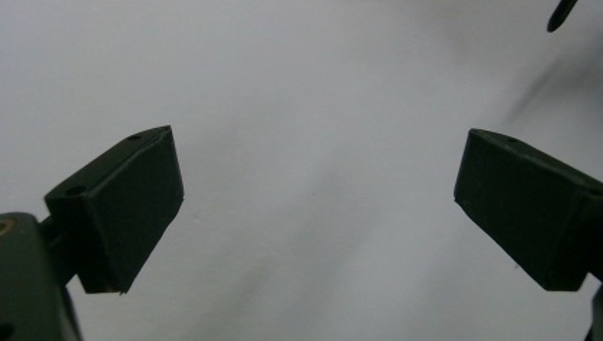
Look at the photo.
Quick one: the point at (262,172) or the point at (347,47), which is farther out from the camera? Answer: the point at (347,47)
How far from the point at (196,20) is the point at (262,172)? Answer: 157 millimetres
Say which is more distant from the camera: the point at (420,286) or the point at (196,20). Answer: the point at (196,20)
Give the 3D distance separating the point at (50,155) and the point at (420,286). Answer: 225 millimetres
